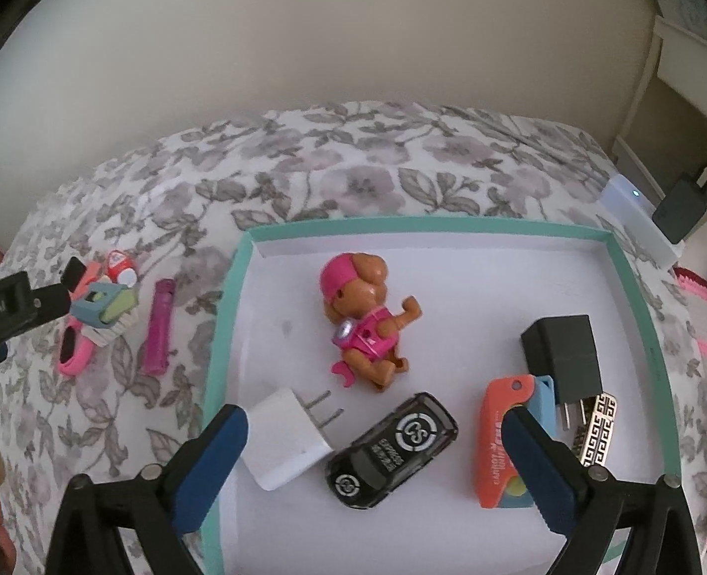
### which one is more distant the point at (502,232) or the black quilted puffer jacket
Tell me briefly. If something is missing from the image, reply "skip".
skip

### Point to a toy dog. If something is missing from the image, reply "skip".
(361,315)

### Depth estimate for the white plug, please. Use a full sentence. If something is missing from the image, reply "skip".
The image puts the white plug at a depth of 0.131 metres.

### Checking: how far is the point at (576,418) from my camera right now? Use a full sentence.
Measured from the camera, the point at (576,418) is 0.137 metres away.

